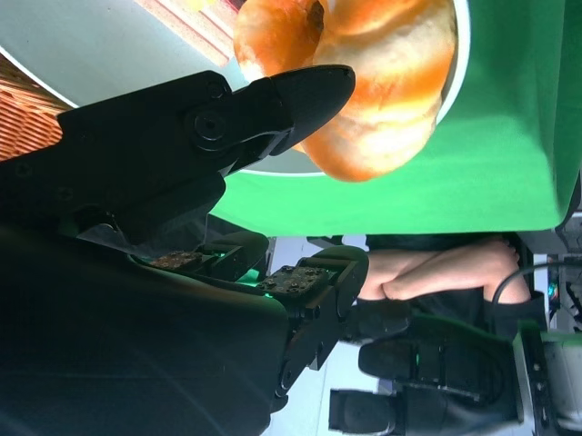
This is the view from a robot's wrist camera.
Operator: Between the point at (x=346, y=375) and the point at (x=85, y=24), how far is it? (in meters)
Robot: Estimated: 2.477 m.
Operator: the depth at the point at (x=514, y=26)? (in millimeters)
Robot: Looks like 229 mm.
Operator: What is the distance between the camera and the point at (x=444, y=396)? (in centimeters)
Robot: The camera is 23.7 cm from the point at (x=444, y=396).
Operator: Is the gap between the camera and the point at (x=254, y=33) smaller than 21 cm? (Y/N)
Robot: Y.
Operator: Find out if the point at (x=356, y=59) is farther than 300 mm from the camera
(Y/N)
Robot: N.
